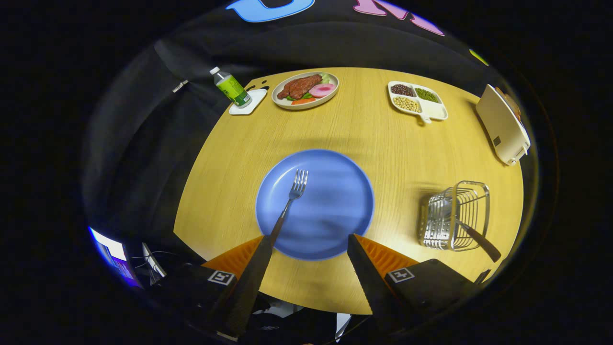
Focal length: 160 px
At what distance from the camera does the point at (x=226, y=172) appear? Use a full sentence.
Seen from the camera, the point at (x=226, y=172) lies at a depth of 0.347 m.
How far apart, point to point, are the point at (x=341, y=165) and the point at (x=267, y=140)? Use a full sentence.
The actual distance between the point at (x=341, y=165) and the point at (x=267, y=140) is close to 0.191 m.
I need the depth offset of the point at (x=318, y=100) relative to the point at (x=341, y=165), please. Use a full sentence.
Taking the point at (x=341, y=165) as the reference, the point at (x=318, y=100) is farther away by 0.063 m.
